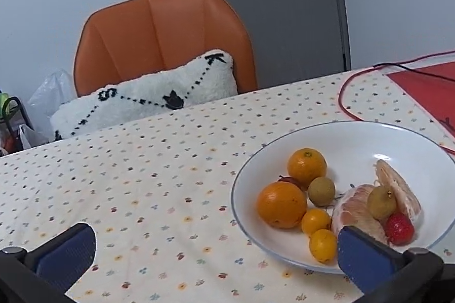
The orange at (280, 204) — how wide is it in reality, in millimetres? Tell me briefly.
Width-wise, the orange at (280, 204) comes in at 41 millimetres.
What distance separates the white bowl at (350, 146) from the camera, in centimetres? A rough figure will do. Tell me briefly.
From the lens, the white bowl at (350, 146) is about 38 centimetres away.
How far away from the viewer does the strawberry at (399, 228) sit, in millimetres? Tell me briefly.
From where the picture was taken, the strawberry at (399, 228) is about 264 millimetres away.
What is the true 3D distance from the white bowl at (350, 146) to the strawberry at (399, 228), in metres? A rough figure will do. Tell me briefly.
The white bowl at (350, 146) and the strawberry at (399, 228) sit about 0.13 metres from each other.
